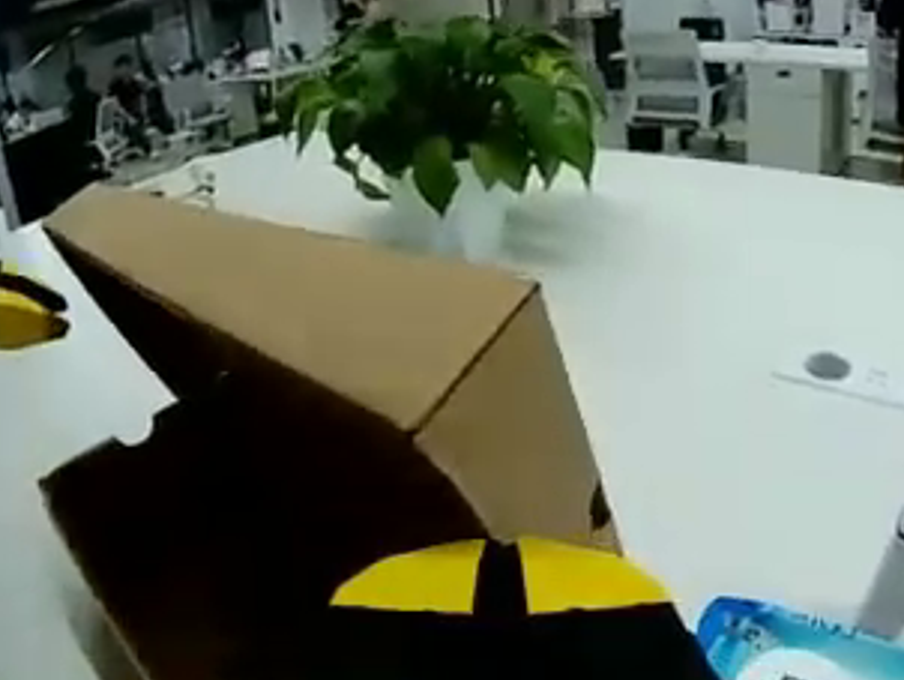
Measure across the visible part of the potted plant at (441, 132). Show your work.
True span ≈ 24.9 cm
Opposite edges: (393, 200), (520, 26)
Apparent span = √((520 - 393)² + (200 - 26)²) = 215 px
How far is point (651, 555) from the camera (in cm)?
32.7
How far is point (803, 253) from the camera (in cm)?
68.0
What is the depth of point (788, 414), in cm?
42.5
